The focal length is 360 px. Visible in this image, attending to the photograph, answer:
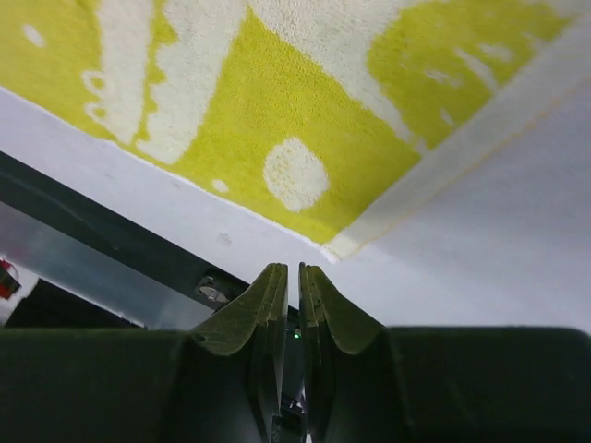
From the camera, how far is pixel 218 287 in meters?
0.317

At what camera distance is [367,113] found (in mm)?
122

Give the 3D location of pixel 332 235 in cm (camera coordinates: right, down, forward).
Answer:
(2.1, 0.8, 19.4)

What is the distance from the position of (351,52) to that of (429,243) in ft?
0.323

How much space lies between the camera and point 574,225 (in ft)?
0.426

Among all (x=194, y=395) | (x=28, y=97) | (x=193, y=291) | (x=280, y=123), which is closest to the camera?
(x=194, y=395)

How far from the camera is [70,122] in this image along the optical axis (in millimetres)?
197

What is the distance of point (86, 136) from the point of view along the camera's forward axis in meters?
0.203

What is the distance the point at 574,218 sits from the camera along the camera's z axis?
0.417ft

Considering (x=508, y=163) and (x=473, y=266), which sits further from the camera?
(x=473, y=266)

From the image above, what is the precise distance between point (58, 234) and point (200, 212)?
0.877 feet

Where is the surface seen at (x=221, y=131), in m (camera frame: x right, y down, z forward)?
(-0.032, -0.039, 0.158)

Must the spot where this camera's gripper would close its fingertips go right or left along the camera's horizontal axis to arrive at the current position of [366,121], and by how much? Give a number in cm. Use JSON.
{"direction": "right", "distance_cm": 2.8}

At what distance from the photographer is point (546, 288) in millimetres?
165

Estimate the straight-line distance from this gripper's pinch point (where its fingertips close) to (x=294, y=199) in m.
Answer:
0.042

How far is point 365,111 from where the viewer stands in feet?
0.402

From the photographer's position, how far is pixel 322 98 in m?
0.124

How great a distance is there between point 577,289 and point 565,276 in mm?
12

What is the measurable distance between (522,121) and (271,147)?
3.58 inches

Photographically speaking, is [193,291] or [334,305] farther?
[193,291]

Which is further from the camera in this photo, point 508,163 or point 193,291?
point 193,291

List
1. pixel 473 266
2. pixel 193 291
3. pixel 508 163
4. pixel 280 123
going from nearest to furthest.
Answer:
pixel 508 163, pixel 280 123, pixel 473 266, pixel 193 291

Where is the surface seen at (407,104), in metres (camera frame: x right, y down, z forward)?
(0.036, -0.037, 0.114)

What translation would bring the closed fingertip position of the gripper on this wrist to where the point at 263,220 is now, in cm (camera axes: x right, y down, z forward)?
(-1.4, -1.9, 5.8)

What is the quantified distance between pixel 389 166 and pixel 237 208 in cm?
9.8

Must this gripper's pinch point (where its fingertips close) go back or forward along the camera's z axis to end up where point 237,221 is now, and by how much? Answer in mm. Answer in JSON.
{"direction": "forward", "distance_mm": 71}

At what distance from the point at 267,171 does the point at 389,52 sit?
81 mm
